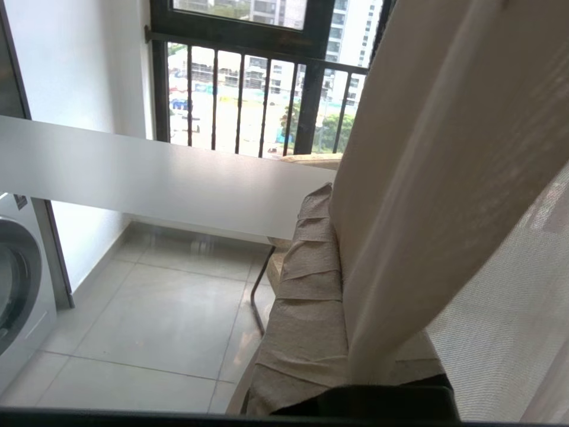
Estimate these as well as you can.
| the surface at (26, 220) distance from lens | 52.2 in |
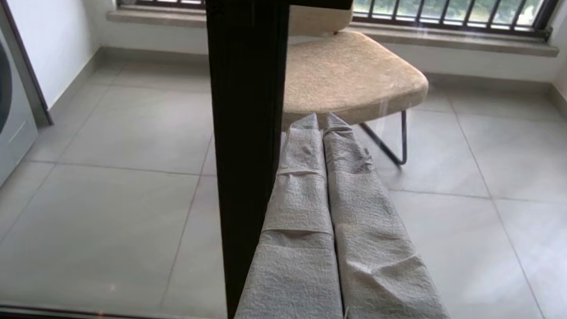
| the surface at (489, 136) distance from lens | 75.1 in |
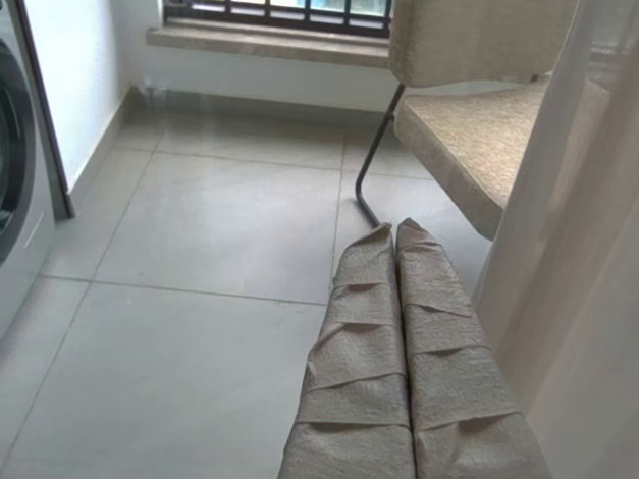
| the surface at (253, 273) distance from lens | 66.2 in |
